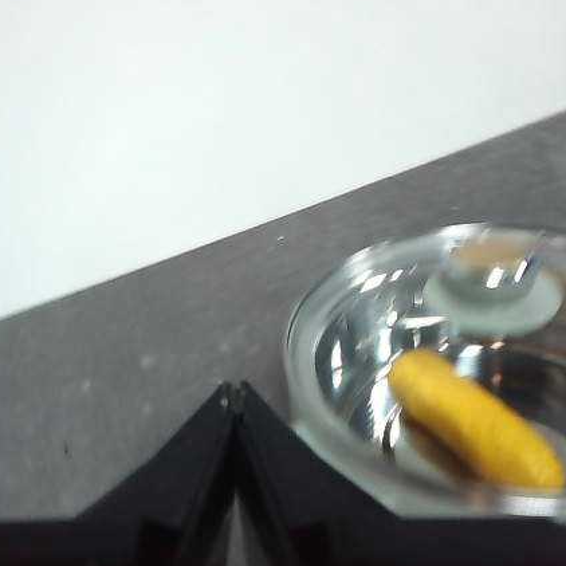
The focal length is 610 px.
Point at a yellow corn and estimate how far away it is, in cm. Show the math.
Position in the image: (479, 427)
Edges: (453, 452), (499, 399)
Size in the image = √((499 - 453)² + (452 - 399)²) = 70 px
Actual size ≈ 4.4 cm
Distance from the camera = focal length · actual size / size in the image = 610 · 4.4 / 70 = 38.3 cm
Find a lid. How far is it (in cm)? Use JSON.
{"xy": [538, 313], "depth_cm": 33.3}
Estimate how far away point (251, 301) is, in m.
0.686
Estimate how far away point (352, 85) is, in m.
0.791
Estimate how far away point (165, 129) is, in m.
0.735
